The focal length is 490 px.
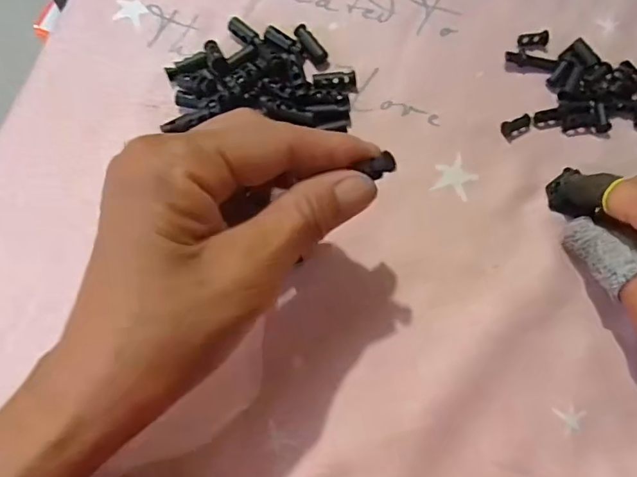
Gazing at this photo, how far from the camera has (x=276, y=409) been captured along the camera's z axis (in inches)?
8.89

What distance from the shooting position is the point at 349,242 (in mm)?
250

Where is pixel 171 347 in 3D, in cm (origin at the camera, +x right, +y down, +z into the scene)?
(-4.3, 3.2, 14.5)

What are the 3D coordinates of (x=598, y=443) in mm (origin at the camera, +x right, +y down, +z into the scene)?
(127, 93, 221)

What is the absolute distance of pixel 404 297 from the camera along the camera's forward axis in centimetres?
24.3

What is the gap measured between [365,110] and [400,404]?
0.16 metres

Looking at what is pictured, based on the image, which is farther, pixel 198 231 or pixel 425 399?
pixel 425 399

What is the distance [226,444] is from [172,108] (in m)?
0.18

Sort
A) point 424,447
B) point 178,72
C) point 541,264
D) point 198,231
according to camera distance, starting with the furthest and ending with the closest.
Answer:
1. point 178,72
2. point 541,264
3. point 424,447
4. point 198,231

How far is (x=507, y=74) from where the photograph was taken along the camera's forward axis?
0.28 meters

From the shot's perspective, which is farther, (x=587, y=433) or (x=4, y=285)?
(x=4, y=285)

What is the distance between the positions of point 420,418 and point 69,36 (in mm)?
286

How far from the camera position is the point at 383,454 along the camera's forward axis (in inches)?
8.70

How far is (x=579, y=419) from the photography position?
225 mm

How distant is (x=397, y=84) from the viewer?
27.9 centimetres

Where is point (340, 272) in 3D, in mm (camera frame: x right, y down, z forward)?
(11, 17, 246)

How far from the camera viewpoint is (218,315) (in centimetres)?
15.1

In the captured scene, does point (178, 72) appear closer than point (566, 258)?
No

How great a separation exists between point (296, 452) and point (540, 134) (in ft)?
0.69

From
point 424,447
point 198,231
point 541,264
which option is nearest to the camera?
point 198,231

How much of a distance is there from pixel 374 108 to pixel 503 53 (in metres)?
0.08

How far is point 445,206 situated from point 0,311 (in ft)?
0.77

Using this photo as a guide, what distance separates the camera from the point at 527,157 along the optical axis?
0.27 metres
